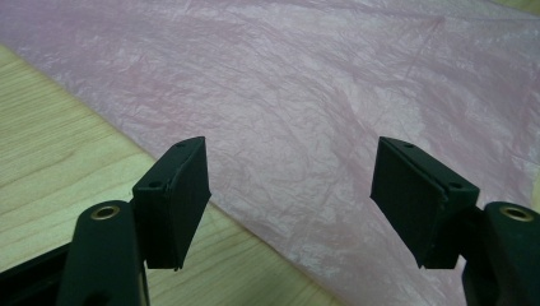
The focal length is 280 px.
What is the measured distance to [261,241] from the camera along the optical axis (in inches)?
4.79

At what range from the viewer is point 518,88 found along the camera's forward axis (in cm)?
16.7

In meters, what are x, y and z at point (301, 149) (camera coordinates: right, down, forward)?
(0.016, -0.002, 0.144)

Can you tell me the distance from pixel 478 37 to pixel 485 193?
0.390 feet

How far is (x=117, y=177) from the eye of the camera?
134 millimetres

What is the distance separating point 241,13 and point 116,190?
5.65 inches

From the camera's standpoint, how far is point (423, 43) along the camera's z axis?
0.184 meters

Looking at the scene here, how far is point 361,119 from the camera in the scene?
15.4cm

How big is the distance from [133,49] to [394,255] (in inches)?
7.45

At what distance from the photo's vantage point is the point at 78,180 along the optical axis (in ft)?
0.437

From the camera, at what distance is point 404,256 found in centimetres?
12.0

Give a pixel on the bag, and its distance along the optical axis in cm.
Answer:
(306, 83), 16.5 cm

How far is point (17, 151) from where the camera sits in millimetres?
140

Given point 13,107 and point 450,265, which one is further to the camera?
point 13,107

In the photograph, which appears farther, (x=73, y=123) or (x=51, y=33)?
(x=51, y=33)

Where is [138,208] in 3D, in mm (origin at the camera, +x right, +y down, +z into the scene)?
(-33, 14, 69)

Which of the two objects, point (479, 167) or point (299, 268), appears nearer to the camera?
point (299, 268)

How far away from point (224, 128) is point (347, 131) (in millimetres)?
66
